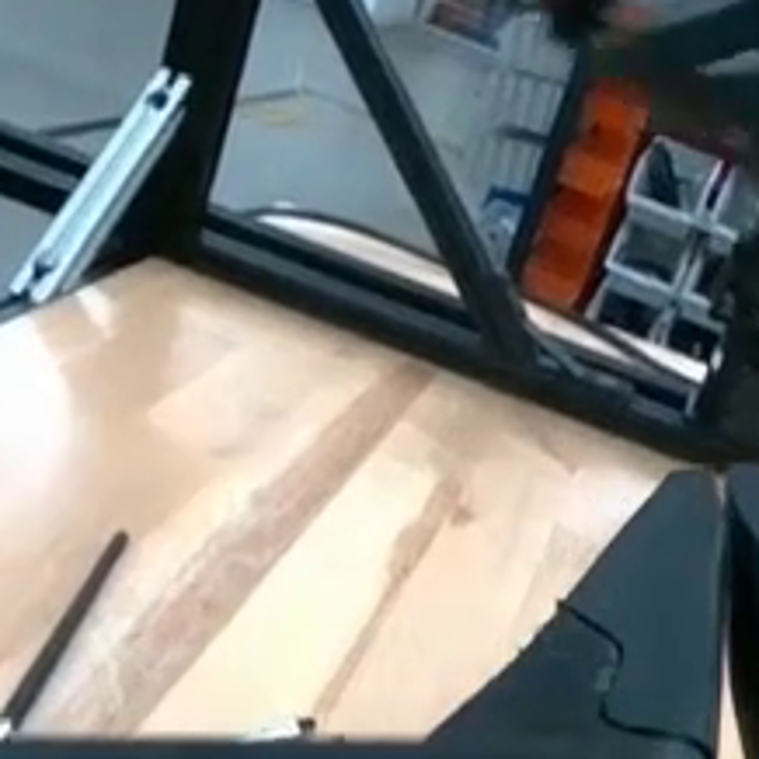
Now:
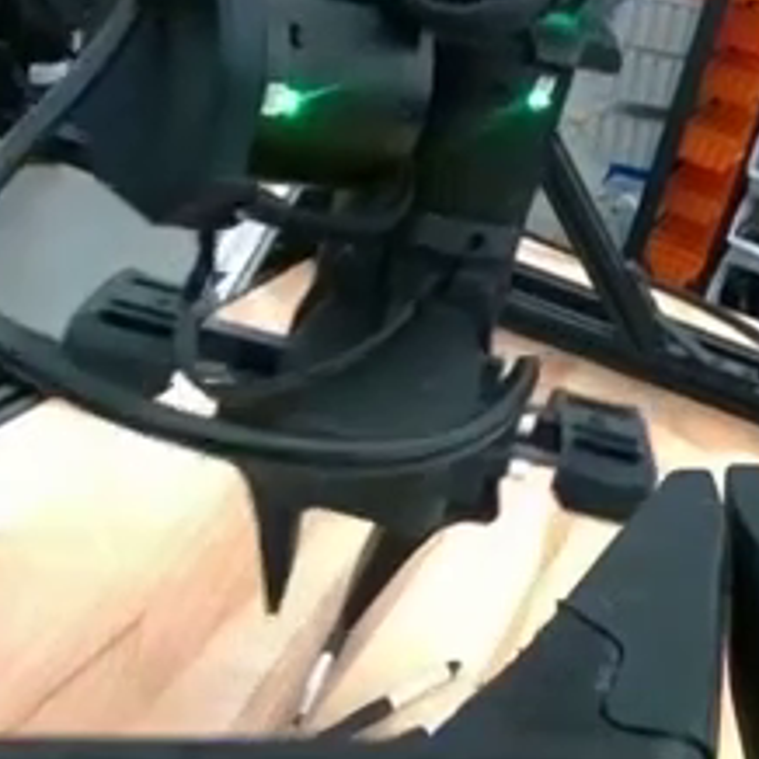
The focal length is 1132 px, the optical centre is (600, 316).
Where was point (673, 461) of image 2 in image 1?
[537, 475]
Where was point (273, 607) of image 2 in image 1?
[76, 629]
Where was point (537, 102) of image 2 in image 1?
moved
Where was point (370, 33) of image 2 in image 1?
moved
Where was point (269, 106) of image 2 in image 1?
moved
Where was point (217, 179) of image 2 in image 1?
moved
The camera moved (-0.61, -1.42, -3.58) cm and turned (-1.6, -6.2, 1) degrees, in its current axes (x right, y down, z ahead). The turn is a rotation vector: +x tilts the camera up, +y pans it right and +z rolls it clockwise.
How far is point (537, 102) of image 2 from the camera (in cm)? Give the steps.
Match in image 1: it moved, so can't triangulate
Depth ~ 30.2 cm
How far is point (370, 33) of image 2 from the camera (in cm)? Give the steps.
Match in image 1: it moved, so can't triangulate
Depth ~ 26.4 cm
